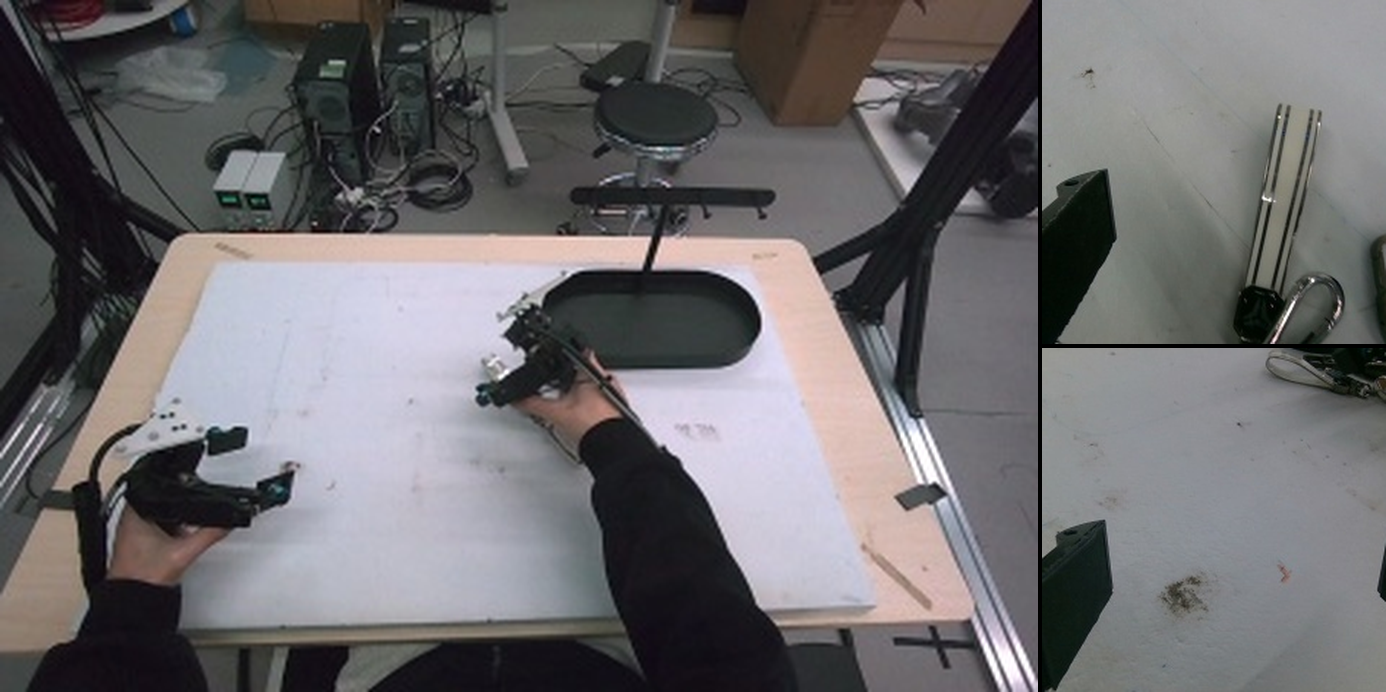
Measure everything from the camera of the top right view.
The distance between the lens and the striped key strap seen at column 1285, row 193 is 12.7 centimeters.
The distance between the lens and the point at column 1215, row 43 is 16.1 centimeters.
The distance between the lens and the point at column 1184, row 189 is 13.8 centimeters.
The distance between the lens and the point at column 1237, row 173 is 13.8 centimeters.
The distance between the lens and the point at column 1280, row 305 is 11.6 centimeters.
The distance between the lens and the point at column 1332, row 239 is 12.6 centimeters.
